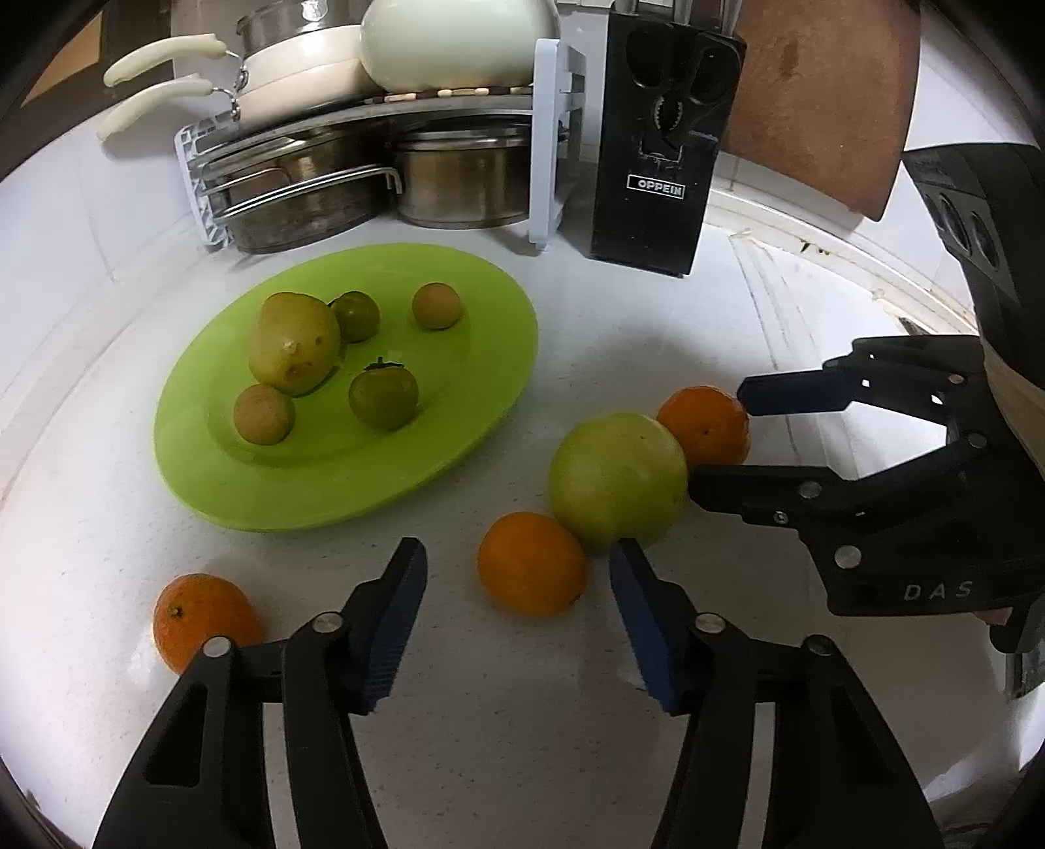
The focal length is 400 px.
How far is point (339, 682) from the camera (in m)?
0.061
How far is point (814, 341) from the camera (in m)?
0.244
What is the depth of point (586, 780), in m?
0.093
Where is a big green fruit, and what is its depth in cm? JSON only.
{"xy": [616, 480], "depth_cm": 11.8}
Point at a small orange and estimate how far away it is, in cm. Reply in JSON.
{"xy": [531, 563], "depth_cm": 11.4}
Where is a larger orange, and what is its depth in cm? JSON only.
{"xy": [705, 424], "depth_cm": 13.9}
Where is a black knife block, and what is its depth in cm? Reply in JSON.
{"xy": [659, 144], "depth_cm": 20.9}
